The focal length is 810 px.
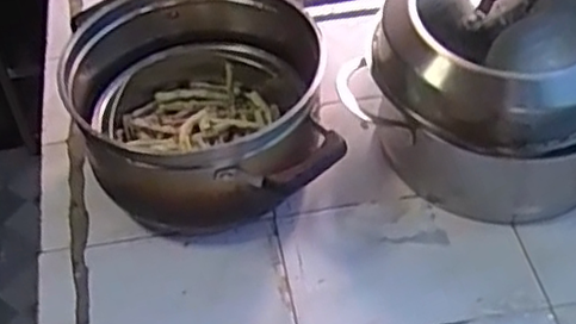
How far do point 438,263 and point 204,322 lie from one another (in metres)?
0.216

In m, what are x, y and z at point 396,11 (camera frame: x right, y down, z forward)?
(0.098, -0.137, 0.752)

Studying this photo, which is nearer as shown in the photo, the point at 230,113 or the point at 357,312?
the point at 357,312

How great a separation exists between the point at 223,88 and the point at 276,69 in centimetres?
5.9

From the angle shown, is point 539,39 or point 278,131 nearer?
point 278,131

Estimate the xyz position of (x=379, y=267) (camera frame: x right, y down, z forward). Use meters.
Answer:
(0.083, 0.096, 0.734)

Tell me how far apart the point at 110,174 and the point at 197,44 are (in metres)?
0.199

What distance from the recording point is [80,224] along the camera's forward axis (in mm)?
778

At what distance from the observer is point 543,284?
0.722 meters

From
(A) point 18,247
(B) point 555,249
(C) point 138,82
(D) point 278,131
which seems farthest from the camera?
(A) point 18,247

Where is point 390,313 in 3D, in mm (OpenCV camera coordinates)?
(88, 132, 701)

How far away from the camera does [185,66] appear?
85.3cm

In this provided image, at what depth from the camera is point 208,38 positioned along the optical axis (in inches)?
33.20

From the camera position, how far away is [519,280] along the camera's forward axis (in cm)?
72.0

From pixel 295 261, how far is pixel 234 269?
5.6 cm

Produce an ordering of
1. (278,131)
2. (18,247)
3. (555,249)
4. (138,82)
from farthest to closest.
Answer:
(18,247) > (138,82) > (555,249) > (278,131)

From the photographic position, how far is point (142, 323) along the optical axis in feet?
2.288

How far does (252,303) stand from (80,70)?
11.01 inches

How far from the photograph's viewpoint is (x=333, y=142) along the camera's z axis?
67.8 centimetres

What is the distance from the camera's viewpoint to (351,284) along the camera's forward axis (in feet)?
2.371

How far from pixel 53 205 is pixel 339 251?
0.285 metres

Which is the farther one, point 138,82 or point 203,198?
point 138,82

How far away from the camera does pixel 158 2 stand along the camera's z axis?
80.5 cm
